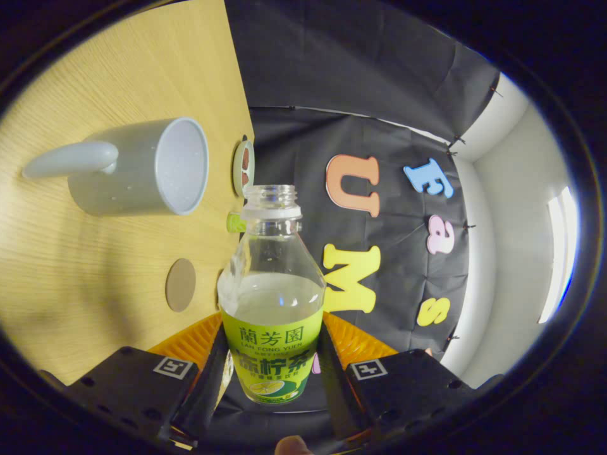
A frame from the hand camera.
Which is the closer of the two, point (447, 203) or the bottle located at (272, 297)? bottle located at (272, 297)
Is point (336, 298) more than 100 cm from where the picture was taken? No.
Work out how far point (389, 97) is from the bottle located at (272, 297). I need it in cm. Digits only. 119.4
